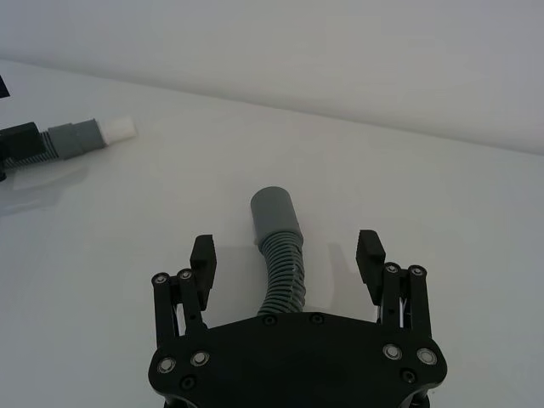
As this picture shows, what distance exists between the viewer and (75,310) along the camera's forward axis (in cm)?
20.5

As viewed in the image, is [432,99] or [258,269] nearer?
[258,269]

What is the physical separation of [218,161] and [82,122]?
129 millimetres

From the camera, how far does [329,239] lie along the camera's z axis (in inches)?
9.51

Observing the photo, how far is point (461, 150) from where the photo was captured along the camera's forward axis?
30.8cm

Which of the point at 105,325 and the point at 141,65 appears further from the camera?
the point at 141,65

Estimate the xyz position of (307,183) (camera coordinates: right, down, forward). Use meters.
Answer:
(0.028, -0.017, 0.280)

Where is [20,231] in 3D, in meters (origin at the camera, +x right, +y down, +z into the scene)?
(-0.188, 0.021, 0.246)

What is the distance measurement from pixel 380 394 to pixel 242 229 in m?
0.167

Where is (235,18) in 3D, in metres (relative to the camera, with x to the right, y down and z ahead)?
(-0.038, -0.186, 0.332)

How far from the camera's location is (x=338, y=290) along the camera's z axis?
0.701 ft

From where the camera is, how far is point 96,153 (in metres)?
0.306

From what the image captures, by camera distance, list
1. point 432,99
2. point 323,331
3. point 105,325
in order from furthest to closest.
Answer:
point 432,99
point 105,325
point 323,331

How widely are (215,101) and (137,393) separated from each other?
0.952ft

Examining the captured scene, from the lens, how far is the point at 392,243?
0.782 feet

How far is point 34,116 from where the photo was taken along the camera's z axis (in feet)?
1.149

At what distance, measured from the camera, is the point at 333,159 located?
30.1 centimetres

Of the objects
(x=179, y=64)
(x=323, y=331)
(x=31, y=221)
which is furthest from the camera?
(x=179, y=64)

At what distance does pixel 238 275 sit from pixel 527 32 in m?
0.282

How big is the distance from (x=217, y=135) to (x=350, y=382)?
0.270 m

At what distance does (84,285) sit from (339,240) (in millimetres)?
175

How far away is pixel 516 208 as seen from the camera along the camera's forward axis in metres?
0.261

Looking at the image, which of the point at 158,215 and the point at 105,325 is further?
the point at 158,215
